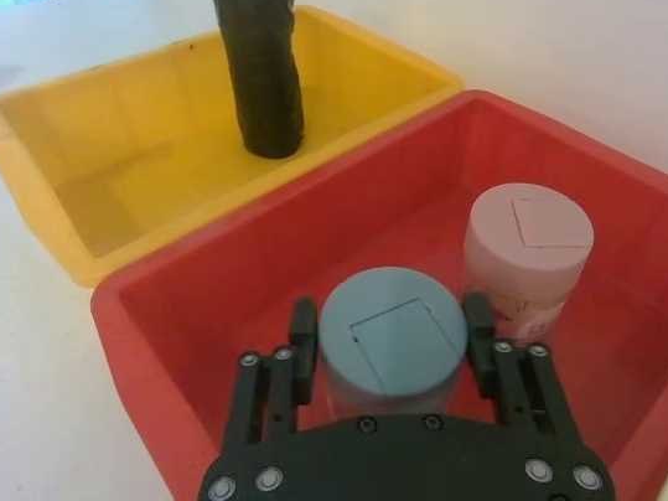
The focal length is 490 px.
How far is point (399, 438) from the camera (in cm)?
10.9
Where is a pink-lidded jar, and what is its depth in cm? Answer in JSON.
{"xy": [527, 234], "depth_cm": 19.2}
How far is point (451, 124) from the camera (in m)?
0.292
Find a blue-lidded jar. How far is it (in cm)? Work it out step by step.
Location: (392, 334)
Endpoints: (319, 334), (466, 334)
Span in pixels = 466 - 319 = 147 px
True span ≈ 4.9 cm
Distance = focal length * true span / span in pixels = 490 * 4.9 / 147 = 16.3 cm
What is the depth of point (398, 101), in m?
0.351
